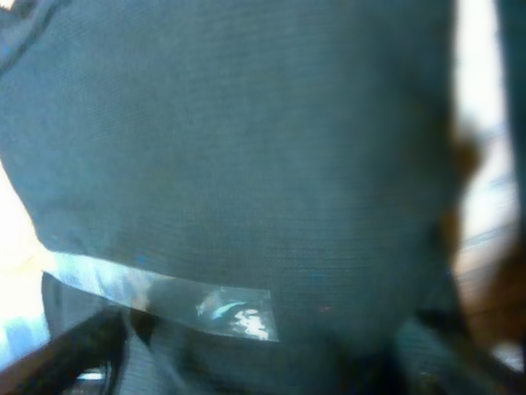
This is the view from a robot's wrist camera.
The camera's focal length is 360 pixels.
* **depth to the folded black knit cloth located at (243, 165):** 8 cm
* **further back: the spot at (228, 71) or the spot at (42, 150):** the spot at (42, 150)
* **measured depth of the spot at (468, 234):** 9 cm
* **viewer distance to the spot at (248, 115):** 8 cm
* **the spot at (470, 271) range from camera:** 10 cm
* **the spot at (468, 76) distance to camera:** 9 cm
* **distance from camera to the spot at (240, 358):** 9 cm
